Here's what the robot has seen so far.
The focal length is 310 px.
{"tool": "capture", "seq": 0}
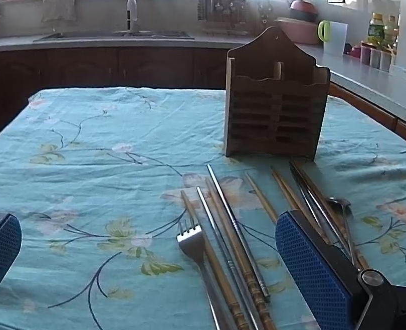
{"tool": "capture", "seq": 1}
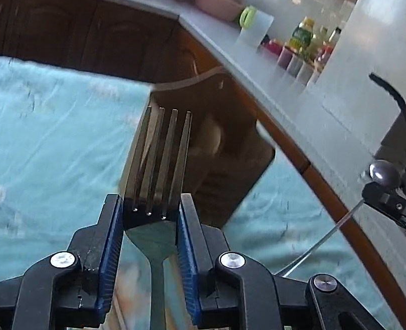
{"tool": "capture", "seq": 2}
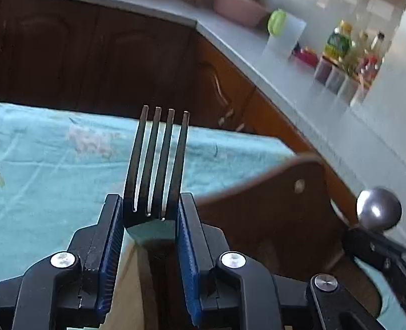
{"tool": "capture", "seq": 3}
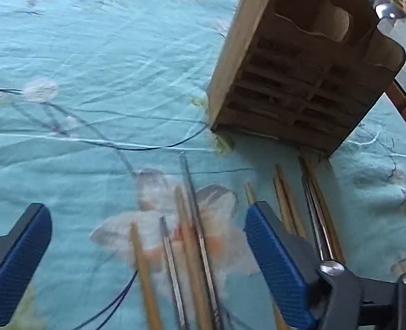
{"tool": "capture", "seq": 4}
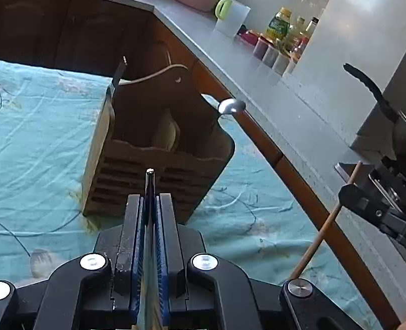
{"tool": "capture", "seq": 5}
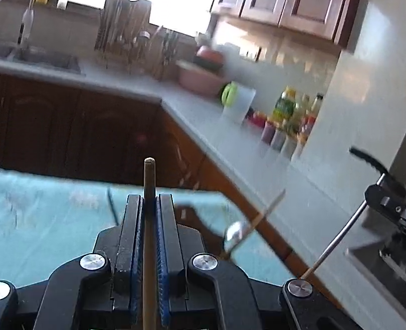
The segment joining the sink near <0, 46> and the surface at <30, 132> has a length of 528 millimetres.
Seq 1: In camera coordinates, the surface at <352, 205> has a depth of 565 millimetres.
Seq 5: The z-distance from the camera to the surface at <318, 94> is 1281 millimetres.
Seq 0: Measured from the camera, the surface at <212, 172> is 404 millimetres away.
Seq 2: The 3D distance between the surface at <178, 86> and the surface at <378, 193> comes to 1051 millimetres.
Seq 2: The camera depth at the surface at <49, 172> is 308 millimetres.
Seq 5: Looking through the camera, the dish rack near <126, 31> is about 1475 millimetres away.
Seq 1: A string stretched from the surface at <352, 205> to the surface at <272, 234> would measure 224 millimetres.
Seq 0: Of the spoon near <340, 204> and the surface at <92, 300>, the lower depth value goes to the surface at <92, 300>.
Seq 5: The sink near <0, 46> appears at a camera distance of 1220 millimetres.
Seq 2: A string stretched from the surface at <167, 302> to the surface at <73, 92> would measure 1118 millimetres.
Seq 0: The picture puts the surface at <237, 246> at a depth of 284 millimetres.
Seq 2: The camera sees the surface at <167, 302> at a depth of 130 millimetres.
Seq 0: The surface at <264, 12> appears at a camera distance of 1689 millimetres.
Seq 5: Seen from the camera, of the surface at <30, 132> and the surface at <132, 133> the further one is the surface at <132, 133>.
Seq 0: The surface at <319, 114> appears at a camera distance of 427 millimetres.
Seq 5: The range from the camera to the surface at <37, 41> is 1428 millimetres.
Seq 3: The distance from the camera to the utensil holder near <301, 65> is 226 millimetres.
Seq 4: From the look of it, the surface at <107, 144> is 291 millimetres from the camera.
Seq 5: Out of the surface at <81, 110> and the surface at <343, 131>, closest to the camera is the surface at <343, 131>.
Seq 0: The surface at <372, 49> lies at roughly 1096 millimetres from the camera.
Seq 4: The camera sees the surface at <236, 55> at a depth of 1075 millimetres.
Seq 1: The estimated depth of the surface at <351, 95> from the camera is 916 millimetres.
